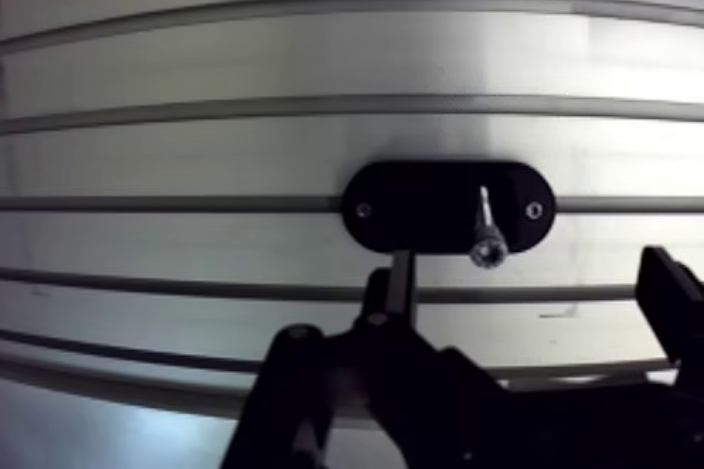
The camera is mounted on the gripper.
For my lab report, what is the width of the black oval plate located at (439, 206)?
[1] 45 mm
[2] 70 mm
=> 1
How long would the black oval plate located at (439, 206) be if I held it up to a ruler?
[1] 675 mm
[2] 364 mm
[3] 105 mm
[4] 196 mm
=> 3
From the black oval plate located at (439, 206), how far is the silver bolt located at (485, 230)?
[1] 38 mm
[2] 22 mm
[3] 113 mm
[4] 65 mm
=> 1
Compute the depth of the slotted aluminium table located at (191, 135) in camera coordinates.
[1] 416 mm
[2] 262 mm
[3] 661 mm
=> 2
